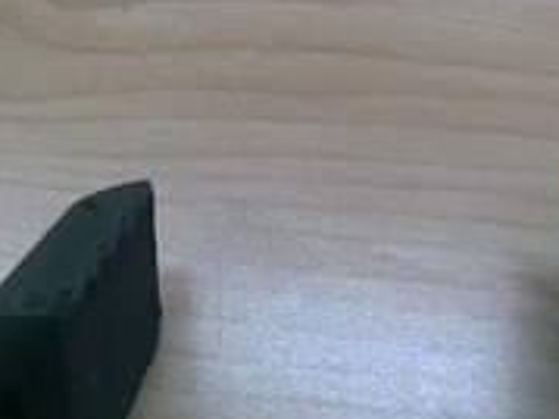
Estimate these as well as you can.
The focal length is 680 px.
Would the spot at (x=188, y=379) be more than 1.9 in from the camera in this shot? yes
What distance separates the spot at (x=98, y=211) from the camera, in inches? around 3.4 in
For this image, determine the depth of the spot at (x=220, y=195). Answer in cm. around 12.5 cm
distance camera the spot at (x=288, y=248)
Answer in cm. around 12.0 cm
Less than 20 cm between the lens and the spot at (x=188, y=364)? yes
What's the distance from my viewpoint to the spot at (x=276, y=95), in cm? around 13.4 cm
